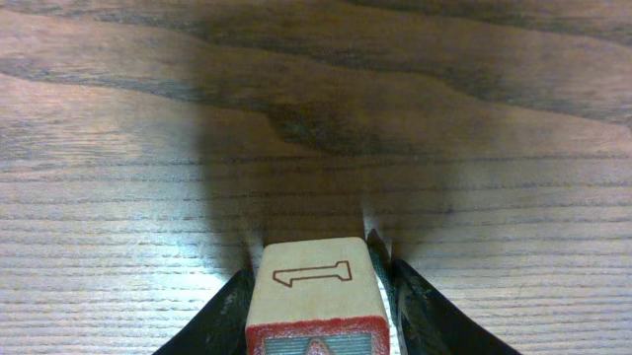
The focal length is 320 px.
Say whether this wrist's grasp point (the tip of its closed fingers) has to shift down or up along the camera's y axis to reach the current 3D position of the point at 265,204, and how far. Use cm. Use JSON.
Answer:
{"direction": "up", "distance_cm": 2.7}

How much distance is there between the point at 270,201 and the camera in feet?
0.288

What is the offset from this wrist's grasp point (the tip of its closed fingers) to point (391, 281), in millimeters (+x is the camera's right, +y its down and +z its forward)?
(24, -3, 0)

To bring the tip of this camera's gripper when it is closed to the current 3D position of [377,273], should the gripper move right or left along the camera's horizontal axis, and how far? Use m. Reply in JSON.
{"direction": "right", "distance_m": 0.019}

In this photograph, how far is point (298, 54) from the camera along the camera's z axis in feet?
0.245

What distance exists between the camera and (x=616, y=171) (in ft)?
0.281

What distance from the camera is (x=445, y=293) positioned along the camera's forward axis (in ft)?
0.326

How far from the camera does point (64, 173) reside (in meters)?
0.084

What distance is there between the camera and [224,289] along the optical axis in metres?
0.080

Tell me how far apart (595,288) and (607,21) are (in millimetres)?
79

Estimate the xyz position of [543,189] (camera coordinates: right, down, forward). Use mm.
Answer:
(64, 4, 87)

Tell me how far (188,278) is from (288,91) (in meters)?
0.063

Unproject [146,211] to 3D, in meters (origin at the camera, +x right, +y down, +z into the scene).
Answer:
(-0.046, 0.010, 0.088)

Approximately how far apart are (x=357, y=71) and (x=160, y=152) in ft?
0.177

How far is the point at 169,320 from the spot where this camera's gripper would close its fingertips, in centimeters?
4.8

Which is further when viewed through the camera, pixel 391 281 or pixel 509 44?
pixel 391 281

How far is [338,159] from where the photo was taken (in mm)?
84

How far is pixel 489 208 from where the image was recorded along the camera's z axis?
89mm

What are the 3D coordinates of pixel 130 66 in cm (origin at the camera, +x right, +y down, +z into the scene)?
(-4.3, -2.6, 7.5)

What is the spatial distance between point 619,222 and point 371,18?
0.091m

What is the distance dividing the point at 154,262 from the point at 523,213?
108 millimetres

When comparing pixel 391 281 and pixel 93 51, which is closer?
pixel 93 51

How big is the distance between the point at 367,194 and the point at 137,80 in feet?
0.211

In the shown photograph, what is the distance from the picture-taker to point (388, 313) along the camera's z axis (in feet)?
0.332

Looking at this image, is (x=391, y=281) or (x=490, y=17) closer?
(x=490, y=17)
